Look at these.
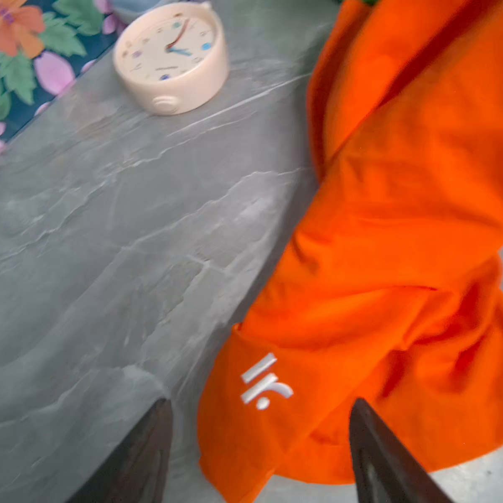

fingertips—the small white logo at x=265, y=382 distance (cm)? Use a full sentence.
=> The small white logo at x=265, y=382 lies roughly 8.7 centimetres from the fingertips.
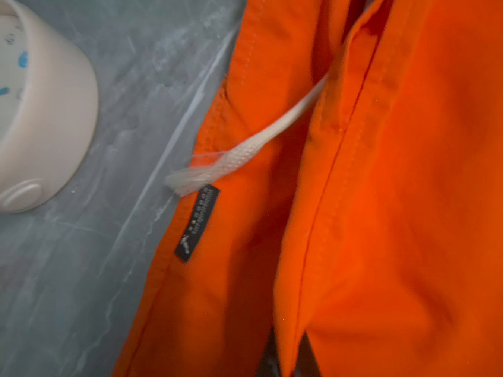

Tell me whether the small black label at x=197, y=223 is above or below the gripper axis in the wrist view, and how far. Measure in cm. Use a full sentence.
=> In the wrist camera image, the vertical offset of the small black label at x=197, y=223 from the gripper's pointing line is 1.6 centimetres up.
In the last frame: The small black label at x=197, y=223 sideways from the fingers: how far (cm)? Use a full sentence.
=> The TCP must translate sideways to align with the small black label at x=197, y=223, by 4.7 centimetres to the left.
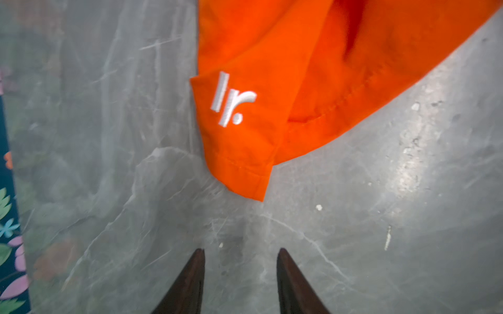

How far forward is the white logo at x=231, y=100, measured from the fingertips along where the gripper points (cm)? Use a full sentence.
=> In the gripper's forward direction, the gap from the tips to the white logo at x=231, y=100 measures 6.0 centimetres.
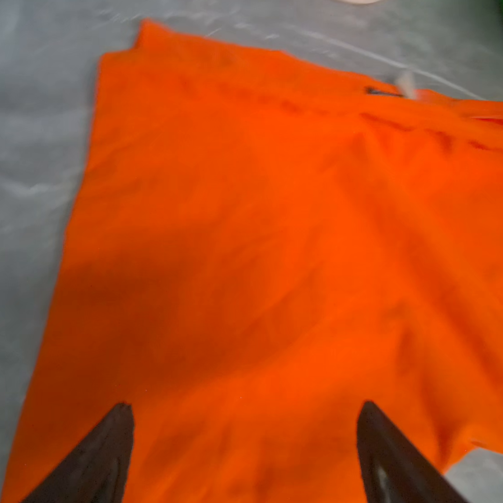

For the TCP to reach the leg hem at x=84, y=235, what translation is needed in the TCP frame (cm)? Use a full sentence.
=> In the tool frame, the leg hem at x=84, y=235 is offset from the fingertips by 10.1 centimetres to the left, 0.8 centimetres up and 11.5 centimetres forward.
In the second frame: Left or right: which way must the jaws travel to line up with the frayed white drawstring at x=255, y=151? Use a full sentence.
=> For alignment with the frayed white drawstring at x=255, y=151, the direction of travel is left.
